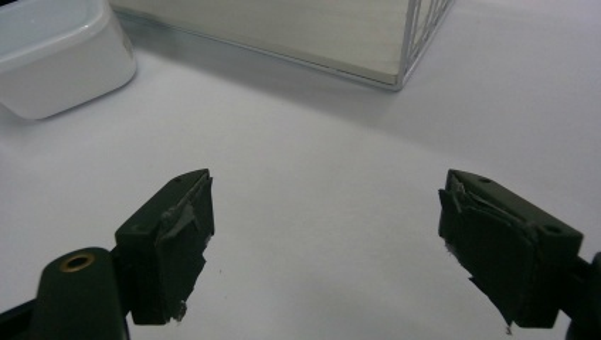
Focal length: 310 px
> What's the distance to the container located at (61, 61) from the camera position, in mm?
About 254mm.
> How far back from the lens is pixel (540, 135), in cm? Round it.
21cm.
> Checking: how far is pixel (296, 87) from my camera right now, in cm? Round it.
It's about 27cm away.
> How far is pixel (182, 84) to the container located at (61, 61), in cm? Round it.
9cm or so.
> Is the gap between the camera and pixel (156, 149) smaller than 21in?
yes
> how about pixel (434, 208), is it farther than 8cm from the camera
yes
